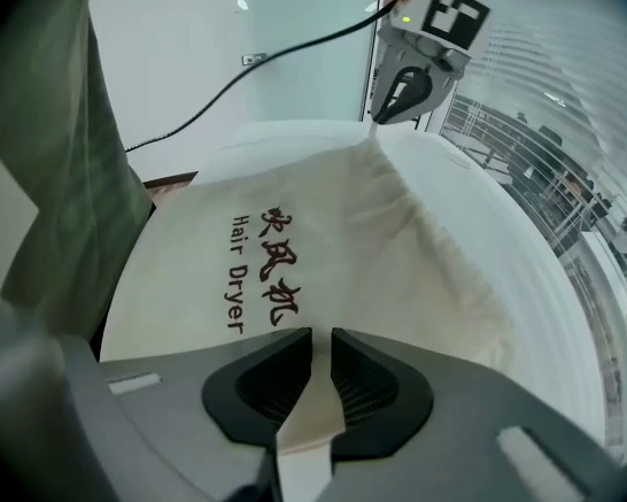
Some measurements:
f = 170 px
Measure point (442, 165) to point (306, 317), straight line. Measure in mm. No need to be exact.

The distance of point (442, 165) from point (306, 317) is about 380 millimeters.

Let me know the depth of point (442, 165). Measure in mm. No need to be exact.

In this image, the depth of point (442, 165) is roughly 277 millimeters.

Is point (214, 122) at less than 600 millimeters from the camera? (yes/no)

no

